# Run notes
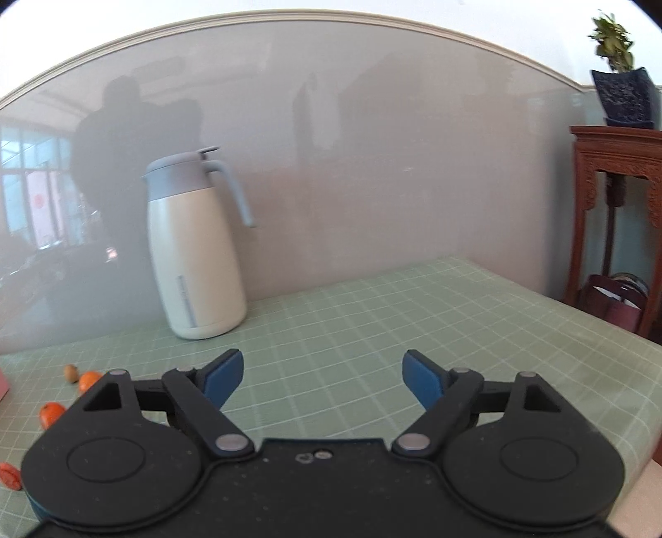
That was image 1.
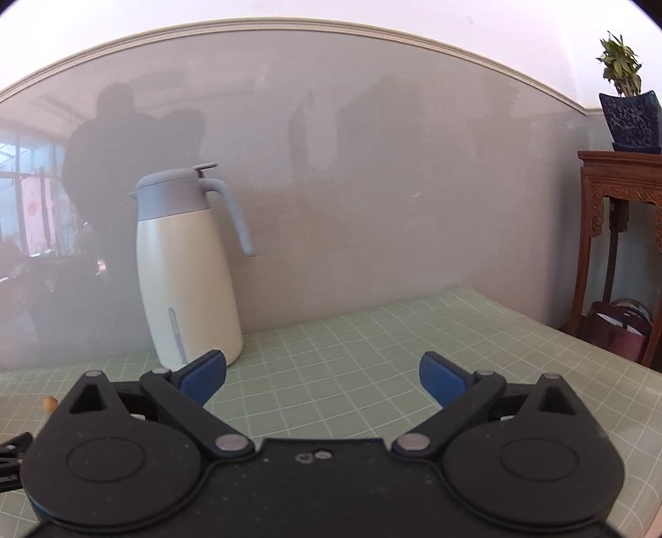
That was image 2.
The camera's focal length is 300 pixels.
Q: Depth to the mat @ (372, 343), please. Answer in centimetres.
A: 42.4
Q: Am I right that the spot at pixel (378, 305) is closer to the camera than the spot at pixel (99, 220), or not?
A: no
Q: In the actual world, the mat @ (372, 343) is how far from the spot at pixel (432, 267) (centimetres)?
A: 25.8
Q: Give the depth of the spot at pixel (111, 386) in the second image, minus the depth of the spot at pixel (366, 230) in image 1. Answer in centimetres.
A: -51.1
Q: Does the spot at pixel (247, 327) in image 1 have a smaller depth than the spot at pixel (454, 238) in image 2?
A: yes
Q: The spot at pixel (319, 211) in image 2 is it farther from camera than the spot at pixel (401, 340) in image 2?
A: yes
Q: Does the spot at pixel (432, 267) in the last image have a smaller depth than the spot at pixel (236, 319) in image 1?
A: no
